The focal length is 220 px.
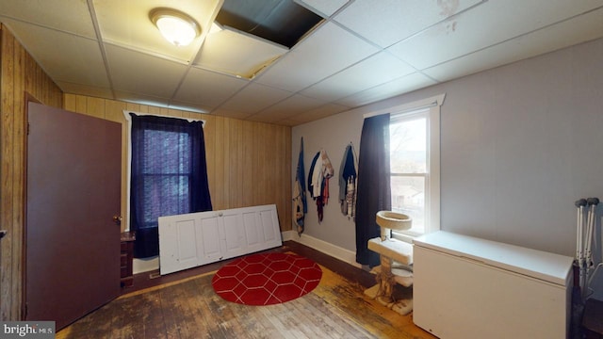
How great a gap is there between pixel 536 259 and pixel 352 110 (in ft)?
8.10

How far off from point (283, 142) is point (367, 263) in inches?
106

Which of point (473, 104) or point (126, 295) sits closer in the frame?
point (473, 104)

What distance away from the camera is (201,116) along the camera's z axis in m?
3.56

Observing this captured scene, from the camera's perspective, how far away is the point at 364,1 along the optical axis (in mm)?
1205

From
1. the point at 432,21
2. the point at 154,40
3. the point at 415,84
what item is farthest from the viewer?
the point at 415,84

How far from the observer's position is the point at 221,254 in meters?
3.46

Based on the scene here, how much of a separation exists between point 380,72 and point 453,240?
1.68m

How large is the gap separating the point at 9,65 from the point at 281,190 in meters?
3.56

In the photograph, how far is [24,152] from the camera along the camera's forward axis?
5.70 feet

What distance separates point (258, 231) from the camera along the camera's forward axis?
3934 millimetres

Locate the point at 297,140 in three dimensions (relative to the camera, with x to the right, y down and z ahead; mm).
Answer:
(-86, -581, 4438)

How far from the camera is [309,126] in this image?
13.5 ft

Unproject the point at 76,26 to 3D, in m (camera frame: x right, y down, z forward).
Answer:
(-1.47, -0.93, 1.43)

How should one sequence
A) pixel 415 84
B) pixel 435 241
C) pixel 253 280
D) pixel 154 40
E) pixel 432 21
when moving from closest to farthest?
pixel 432 21 < pixel 154 40 < pixel 435 241 < pixel 415 84 < pixel 253 280

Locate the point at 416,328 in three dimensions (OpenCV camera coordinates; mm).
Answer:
(1032, 1419, 1962)

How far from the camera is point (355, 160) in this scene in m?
3.21

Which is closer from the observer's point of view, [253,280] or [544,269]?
[544,269]

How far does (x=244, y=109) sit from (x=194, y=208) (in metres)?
1.74

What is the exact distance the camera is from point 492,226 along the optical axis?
6.56 feet

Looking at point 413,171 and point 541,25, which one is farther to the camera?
point 413,171

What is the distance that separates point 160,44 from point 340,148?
254cm

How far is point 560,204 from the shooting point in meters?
1.69
